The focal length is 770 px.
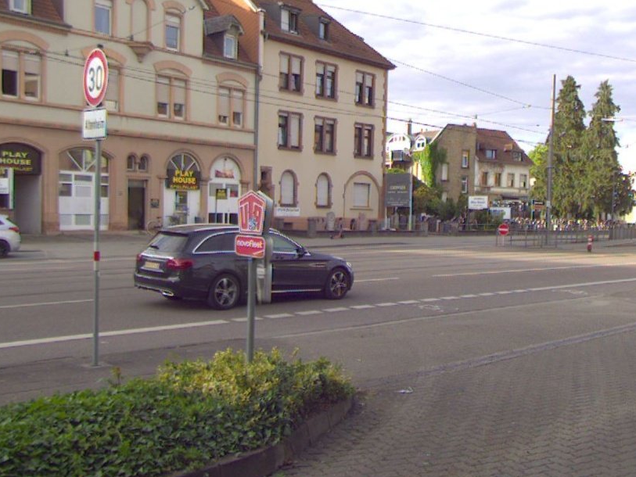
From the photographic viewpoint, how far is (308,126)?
159 feet

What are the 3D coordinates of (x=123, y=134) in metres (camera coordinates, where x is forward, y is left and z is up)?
(38.67, 9.59, 4.97)

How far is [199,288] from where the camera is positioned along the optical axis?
44.3 feet

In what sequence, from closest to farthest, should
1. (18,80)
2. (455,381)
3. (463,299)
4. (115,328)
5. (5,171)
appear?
1. (455,381)
2. (115,328)
3. (463,299)
4. (5,171)
5. (18,80)

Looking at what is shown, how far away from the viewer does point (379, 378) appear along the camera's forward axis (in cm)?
817

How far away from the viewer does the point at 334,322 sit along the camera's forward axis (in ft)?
40.7

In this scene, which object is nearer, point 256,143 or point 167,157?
point 167,157

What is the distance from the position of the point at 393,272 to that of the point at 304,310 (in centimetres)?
737

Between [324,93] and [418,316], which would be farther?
[324,93]

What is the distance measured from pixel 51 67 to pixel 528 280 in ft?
83.0

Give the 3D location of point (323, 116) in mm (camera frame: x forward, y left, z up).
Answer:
(49534, -388, 7472)

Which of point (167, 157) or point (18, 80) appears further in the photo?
point (167, 157)

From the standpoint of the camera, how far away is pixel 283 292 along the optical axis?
51.1 feet

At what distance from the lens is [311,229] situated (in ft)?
146

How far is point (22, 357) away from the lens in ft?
30.2

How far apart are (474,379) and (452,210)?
54.5 metres

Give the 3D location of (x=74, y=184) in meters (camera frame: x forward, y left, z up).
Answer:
(37.27, 11.52, 2.45)

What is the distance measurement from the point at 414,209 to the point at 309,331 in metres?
48.3

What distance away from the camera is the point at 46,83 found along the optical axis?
35641 mm

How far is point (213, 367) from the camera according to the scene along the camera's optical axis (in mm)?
6156

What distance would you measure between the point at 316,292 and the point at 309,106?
33.5 metres

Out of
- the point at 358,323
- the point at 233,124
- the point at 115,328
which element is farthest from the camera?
the point at 233,124

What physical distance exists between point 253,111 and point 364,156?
1051 cm
